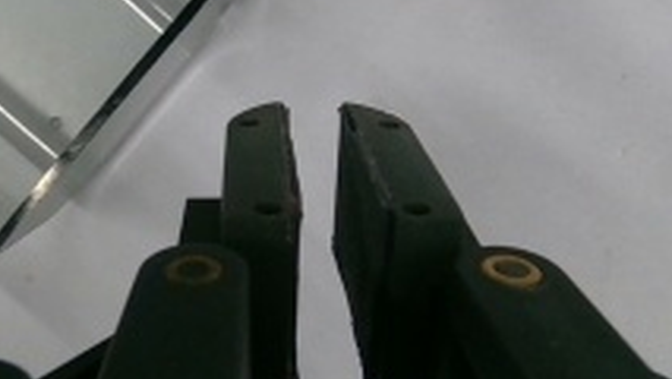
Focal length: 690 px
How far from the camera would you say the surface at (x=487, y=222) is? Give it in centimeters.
About 16.3 cm.
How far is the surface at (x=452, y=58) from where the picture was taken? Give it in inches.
About 6.1 in.
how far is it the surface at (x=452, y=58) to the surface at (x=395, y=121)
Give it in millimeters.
About 69 mm.
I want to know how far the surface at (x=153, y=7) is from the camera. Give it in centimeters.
About 14.7 cm.
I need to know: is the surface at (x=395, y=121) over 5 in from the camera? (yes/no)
No.
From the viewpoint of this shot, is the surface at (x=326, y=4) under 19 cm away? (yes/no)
Yes.
